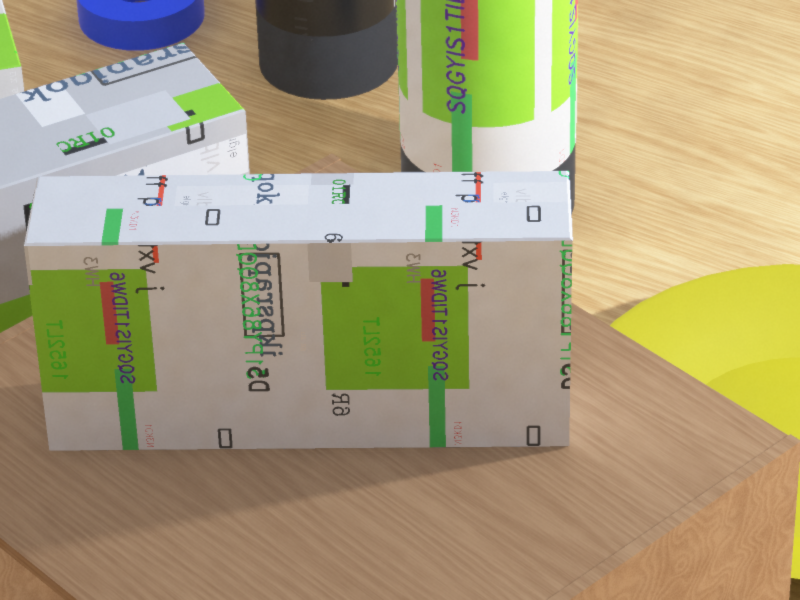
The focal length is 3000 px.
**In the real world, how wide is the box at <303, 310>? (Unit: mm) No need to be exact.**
100mm

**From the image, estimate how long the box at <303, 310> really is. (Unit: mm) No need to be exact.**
185mm

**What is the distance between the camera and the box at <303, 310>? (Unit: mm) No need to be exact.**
1029mm

